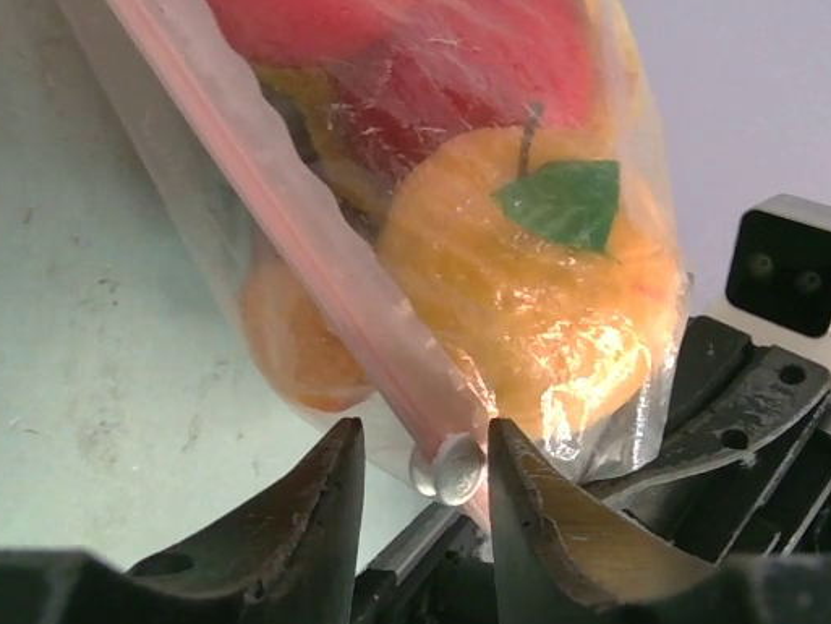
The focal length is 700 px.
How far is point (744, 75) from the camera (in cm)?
66.0
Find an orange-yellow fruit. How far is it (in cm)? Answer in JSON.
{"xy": [553, 316], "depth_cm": 15.3}
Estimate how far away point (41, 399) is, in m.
0.156
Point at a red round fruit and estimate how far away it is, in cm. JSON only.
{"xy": [485, 54], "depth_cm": 15.4}
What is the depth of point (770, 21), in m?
0.649
